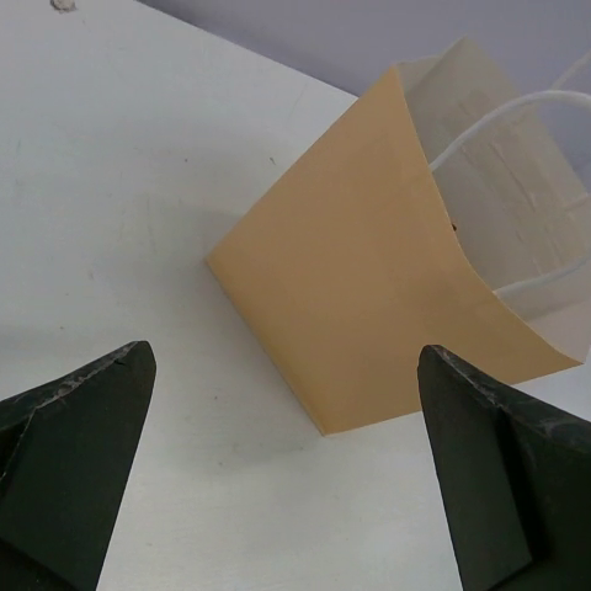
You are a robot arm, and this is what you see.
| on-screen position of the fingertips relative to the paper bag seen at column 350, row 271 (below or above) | below |
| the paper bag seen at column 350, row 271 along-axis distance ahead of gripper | 14.9 cm |
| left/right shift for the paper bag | 3.9 cm to the right |
